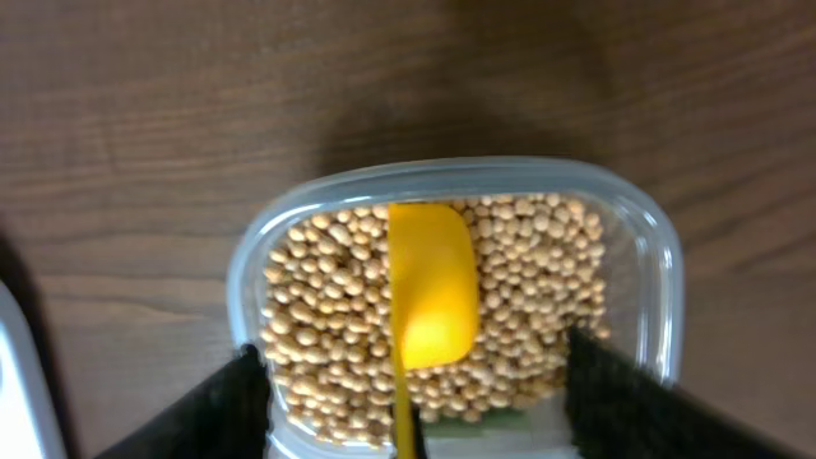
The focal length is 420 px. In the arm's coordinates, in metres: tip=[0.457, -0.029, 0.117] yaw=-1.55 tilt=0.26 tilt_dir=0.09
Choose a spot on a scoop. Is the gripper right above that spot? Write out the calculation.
Scoop: at (435, 297)
Where the gripper would land: (407, 306)
Offset right in the image ≈ 0.010 m
Offset up in the image ≈ 0.002 m
Image right, in the arm's axes = (cos(yaw), sin(yaw)) = (cos(-1.55), sin(-1.55)) = (0.021, -1.000)
Image up, in the arm's axes = (-sin(yaw), cos(yaw)) = (1.000, 0.021)
Move = offset right * image right + offset up * image up = 0.010 * (0.021, -1.000) + 0.002 * (1.000, 0.021) = (0.002, -0.010) m
Goal = tip + move = (0.457, -0.029) + (0.002, -0.010) = (0.459, -0.039) m
Distance to move = sqrt(0.002^2 + (-0.010)^2) = 0.010 m
Lined up (within 0.02 m)? 0.010 < 0.02, so yes
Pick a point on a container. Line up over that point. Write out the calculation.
Container: at (641, 268)
Where the gripper would land: (407, 306)
Offset right in the image ≈ 0.085 m
Offset up in the image ≈ 0.010 m
Image right, in the arm's axes = (cos(yaw), sin(yaw)) = (cos(-1.55), sin(-1.55)) = (0.021, -1.000)
Image up, in the arm's axes = (-sin(yaw), cos(yaw)) = (1.000, 0.021)
Move = offset right * image right + offset up * image up = 0.085 * (0.021, -1.000) + 0.010 * (1.000, 0.021) = (0.012, -0.085) m
Goal = tip + move = (0.457, -0.029) + (0.012, -0.085) = (0.469, -0.114) m
Distance to move = sqrt(0.012^2 + (-0.085)^2) = 0.086 m
Lined up to begin with (within 0.02 m)? 0.086 >= 0.02, so no
